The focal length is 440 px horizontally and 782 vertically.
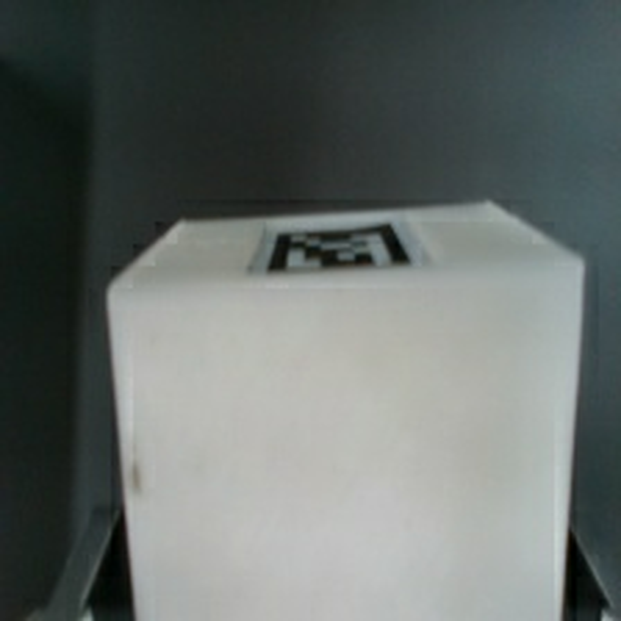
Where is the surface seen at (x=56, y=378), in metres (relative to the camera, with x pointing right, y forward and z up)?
(-0.090, 0.154, -0.014)

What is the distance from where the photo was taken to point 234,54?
5.48 inches

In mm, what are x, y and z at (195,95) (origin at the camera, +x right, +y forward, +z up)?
(-38, 141, 38)

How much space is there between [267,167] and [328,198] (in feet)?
0.068

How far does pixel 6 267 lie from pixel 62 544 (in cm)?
6.0

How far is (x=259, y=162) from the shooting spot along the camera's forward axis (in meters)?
0.143

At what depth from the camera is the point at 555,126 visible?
13.7 centimetres

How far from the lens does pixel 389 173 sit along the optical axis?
14.1 cm

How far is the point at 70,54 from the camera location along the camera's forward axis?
14.0 centimetres

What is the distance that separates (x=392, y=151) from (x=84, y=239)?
4.07 inches

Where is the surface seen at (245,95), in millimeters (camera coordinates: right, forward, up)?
(-22, 141, 38)

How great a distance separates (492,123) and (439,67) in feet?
0.064

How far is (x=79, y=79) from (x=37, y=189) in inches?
1.00

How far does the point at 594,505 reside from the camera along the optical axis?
15.7 centimetres

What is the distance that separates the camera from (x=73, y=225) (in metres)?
0.147

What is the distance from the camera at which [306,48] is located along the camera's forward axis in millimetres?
138

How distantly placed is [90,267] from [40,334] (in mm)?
23

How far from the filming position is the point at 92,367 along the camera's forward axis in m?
0.154
